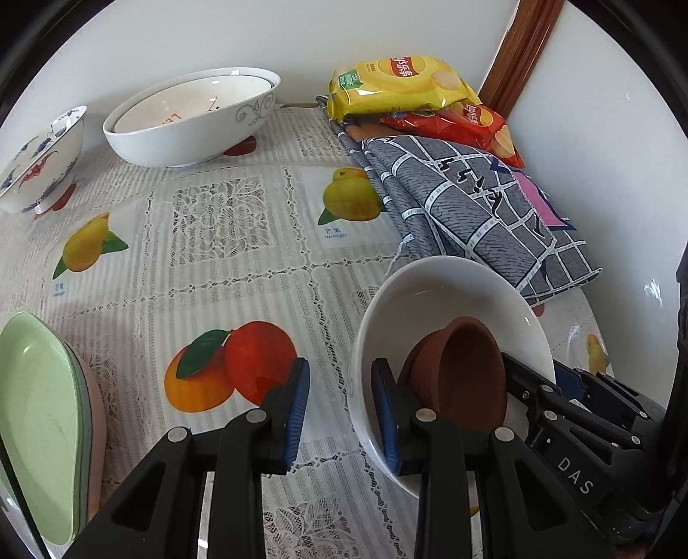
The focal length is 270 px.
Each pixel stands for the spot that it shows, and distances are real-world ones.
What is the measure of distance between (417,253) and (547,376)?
0.126 m

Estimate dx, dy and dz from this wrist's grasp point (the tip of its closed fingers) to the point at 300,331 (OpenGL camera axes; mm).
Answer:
(-24, 15, -29)

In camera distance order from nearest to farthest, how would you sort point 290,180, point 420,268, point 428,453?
point 428,453, point 420,268, point 290,180

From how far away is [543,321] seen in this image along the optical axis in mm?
204

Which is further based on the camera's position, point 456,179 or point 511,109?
point 511,109

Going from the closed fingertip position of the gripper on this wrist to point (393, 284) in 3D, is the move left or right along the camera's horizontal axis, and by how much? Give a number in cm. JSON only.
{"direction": "right", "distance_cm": 2.3}

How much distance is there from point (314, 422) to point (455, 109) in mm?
398

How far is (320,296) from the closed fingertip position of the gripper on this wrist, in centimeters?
5.7

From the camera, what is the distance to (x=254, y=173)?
0.688ft

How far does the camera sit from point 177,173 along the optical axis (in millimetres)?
204

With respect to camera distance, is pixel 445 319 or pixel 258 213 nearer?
pixel 445 319

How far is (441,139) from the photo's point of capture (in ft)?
0.924

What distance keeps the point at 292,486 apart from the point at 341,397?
0.060 m

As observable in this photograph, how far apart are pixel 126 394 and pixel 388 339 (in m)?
0.161

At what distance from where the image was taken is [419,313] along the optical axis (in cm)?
13.5

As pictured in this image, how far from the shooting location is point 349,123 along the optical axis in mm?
276

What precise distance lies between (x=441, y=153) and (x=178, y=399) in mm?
294

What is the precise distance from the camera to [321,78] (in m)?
0.299

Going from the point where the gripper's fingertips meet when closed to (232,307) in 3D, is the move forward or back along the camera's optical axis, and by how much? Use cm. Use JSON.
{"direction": "forward", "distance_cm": 2.7}

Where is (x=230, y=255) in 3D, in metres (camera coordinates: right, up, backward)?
(-0.077, 0.031, -0.173)

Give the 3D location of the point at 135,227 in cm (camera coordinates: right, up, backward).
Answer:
(-17.0, 5.9, -16.5)

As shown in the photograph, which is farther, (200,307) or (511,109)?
(511,109)

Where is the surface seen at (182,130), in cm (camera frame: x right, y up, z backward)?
(-12.3, 13.2, -14.9)

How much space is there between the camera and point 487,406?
113mm

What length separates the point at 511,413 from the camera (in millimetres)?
119

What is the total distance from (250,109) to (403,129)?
0.209 meters

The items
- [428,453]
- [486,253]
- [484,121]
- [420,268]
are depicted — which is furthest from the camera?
[484,121]
